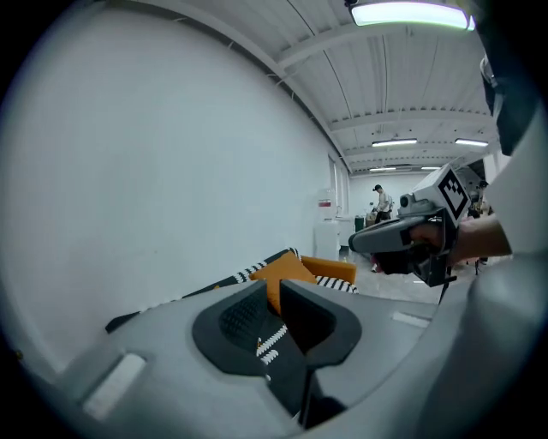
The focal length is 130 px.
Tell me which of pixel (x=209, y=178) and pixel (x=393, y=193) is more distant from the lens. Format: JSON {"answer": "pixel (x=393, y=193)"}
Which object has the greater depth, pixel (x=283, y=114) or pixel (x=245, y=233)? Format: JSON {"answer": "pixel (x=283, y=114)"}
How far does the camera sit from pixel (x=266, y=176)? Give it in meters. Roughly is fine. Format: JSON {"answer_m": 1.14}
